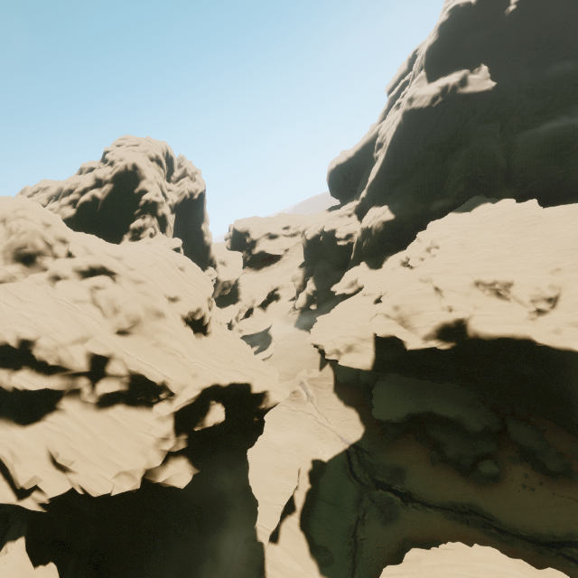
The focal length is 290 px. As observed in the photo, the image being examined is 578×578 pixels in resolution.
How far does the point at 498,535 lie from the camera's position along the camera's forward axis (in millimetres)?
25328

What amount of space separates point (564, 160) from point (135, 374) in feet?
197

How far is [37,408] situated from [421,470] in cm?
3924

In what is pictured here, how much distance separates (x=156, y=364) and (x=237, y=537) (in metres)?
17.1

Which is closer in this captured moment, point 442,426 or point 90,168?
point 442,426

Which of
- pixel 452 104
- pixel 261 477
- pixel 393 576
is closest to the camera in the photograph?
pixel 393 576

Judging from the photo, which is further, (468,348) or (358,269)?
(358,269)

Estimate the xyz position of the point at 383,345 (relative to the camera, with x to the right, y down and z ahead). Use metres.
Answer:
(10.61, 6.35, 32.50)

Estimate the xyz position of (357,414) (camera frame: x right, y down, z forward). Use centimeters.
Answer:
(1062, 1963, 4503)

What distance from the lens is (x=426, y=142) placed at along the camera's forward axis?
4962 cm

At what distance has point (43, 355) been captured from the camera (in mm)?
23984

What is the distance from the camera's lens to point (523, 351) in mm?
24438

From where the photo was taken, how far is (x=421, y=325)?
28688 mm

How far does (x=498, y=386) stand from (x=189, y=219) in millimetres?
56288

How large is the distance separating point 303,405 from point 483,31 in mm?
71055

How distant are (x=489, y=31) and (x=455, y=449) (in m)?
65.6

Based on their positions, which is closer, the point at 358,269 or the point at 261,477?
the point at 261,477

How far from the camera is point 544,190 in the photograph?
40938 millimetres

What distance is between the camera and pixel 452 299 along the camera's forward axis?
28.2 m

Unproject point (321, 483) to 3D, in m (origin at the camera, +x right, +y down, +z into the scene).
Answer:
(4.15, 25.17, 37.38)

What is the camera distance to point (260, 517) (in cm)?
3269

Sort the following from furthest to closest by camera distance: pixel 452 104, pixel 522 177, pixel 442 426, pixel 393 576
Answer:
1. pixel 452 104
2. pixel 522 177
3. pixel 442 426
4. pixel 393 576

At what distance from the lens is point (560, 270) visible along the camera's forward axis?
26.5 m
